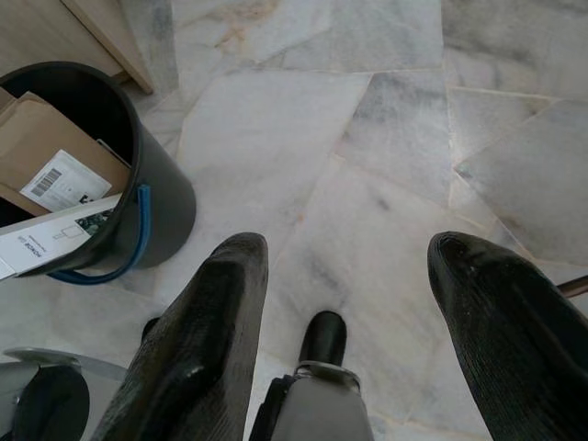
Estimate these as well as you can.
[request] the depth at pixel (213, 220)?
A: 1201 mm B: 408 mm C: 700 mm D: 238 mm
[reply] C
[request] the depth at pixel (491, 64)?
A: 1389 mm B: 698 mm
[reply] B
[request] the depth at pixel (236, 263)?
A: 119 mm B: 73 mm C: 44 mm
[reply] B
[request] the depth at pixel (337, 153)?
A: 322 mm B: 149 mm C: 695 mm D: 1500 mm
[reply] C
